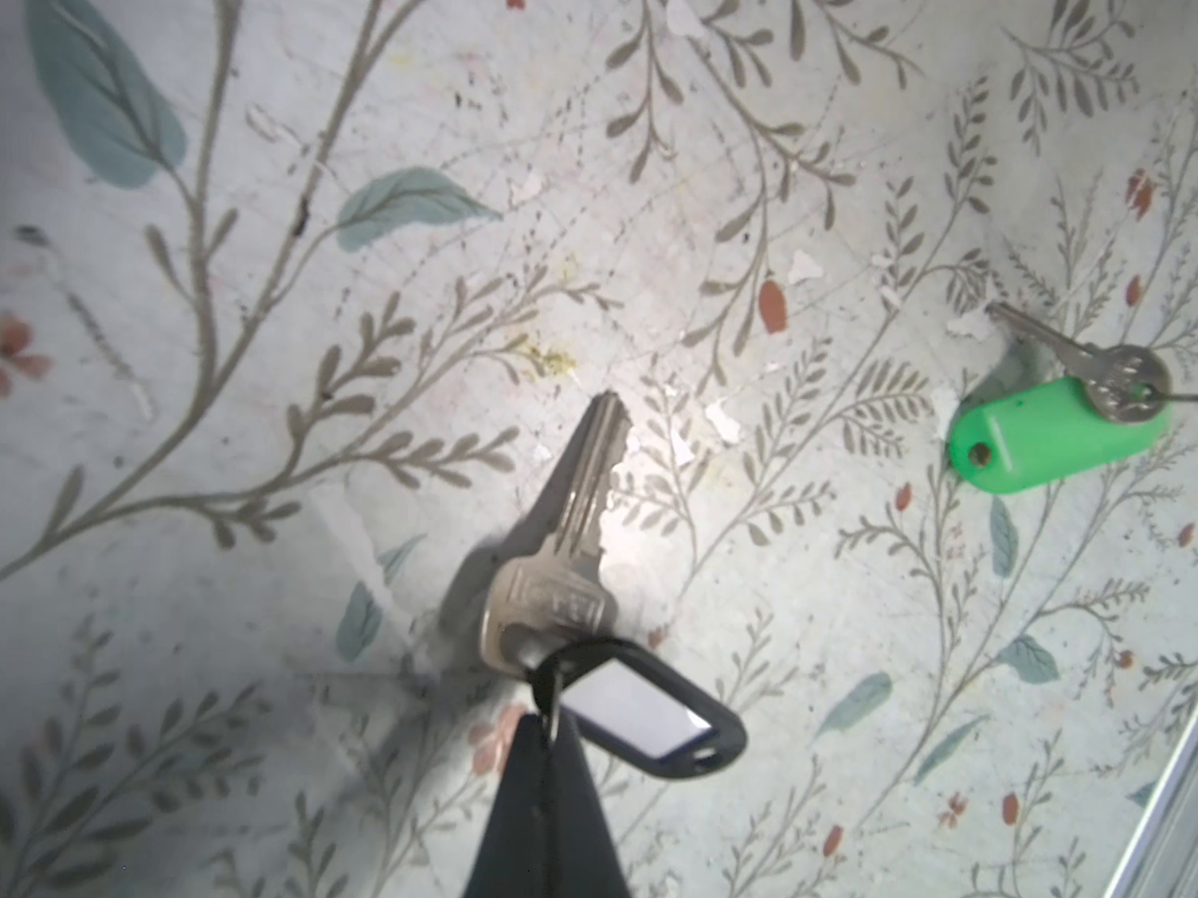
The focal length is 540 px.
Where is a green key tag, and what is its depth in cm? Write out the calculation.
Location: (1032, 439)
Edge pixels: (1043, 384), (1073, 474)
Size in the image = √((1073 − 1043)² + (474 − 384)²) = 95 px
True size ≈ 2.2 cm
Distance from the camera = focal length × true size / size in the image = 540 × 2.2 / 95 = 12.5 cm
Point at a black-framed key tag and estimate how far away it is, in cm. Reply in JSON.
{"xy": [645, 713], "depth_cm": 9.4}
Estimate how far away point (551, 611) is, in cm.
10.4
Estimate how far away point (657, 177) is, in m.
0.105
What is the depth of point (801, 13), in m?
0.111
